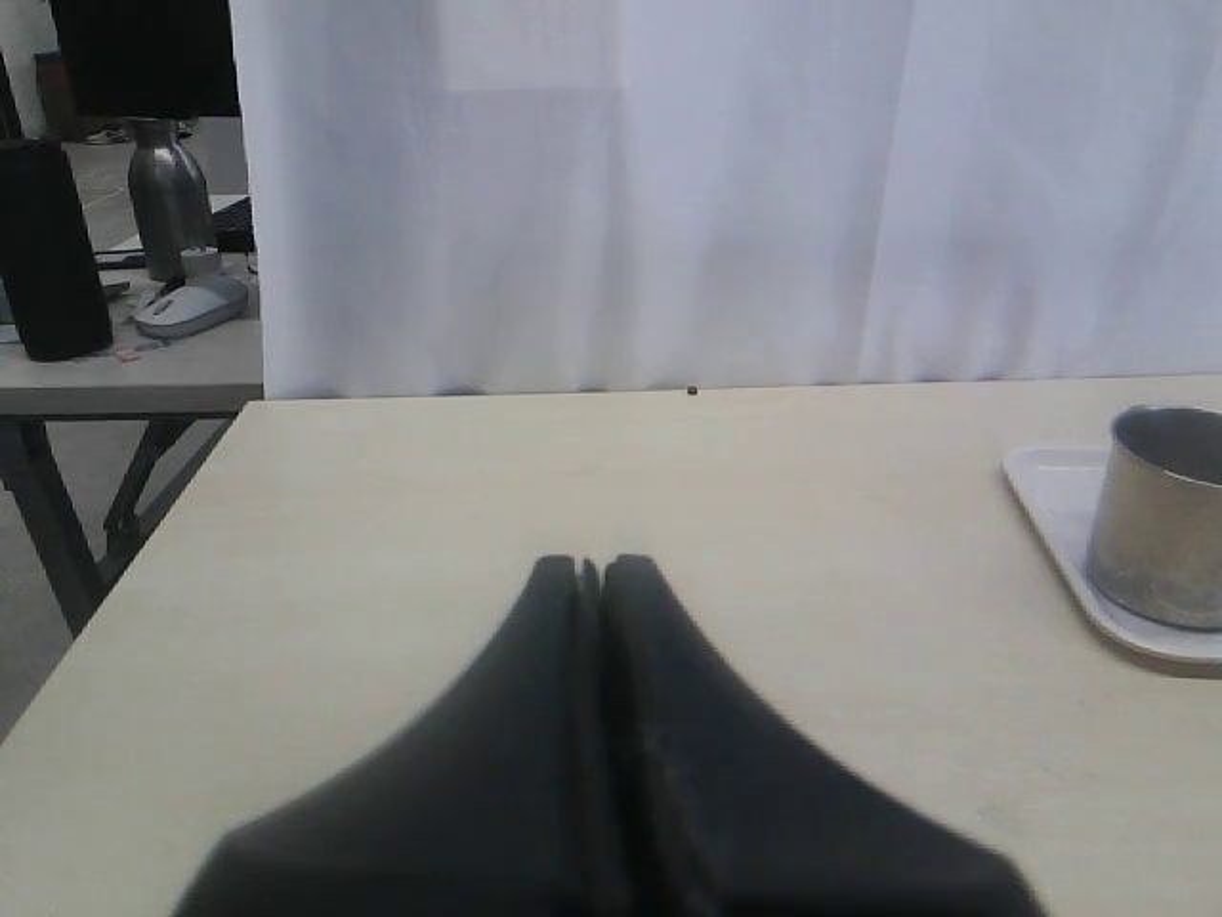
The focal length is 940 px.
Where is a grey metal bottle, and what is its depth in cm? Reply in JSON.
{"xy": [167, 186], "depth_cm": 92.2}
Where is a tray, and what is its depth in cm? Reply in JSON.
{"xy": [1058, 482], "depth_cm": 56.6}
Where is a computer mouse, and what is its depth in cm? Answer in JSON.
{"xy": [210, 300], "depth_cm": 85.1}
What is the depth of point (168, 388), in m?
0.733
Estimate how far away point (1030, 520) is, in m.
0.529
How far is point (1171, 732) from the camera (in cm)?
38.7
